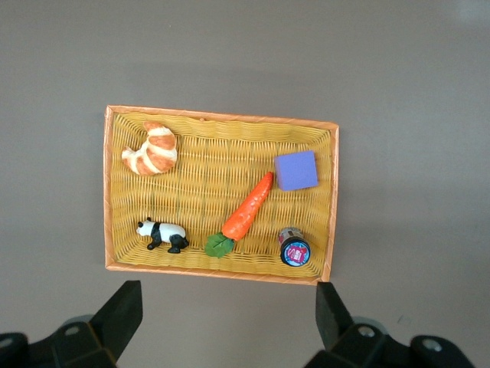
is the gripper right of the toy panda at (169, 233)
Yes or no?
yes

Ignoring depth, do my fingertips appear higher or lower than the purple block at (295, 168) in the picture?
lower

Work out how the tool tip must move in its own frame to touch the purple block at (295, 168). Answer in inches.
right 3.5 in, up 2.5 in and forward 13.4 in

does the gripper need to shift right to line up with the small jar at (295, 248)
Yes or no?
yes

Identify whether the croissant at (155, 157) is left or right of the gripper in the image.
left

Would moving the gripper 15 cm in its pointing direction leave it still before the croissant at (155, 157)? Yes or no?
yes

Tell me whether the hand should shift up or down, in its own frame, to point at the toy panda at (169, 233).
down

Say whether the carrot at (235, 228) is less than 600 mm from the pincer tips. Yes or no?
yes

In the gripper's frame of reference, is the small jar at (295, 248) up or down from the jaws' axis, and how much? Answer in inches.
down 2.6 in

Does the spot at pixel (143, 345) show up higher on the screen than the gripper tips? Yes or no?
no

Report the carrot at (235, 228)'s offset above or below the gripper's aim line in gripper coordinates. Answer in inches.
down 1.7 in

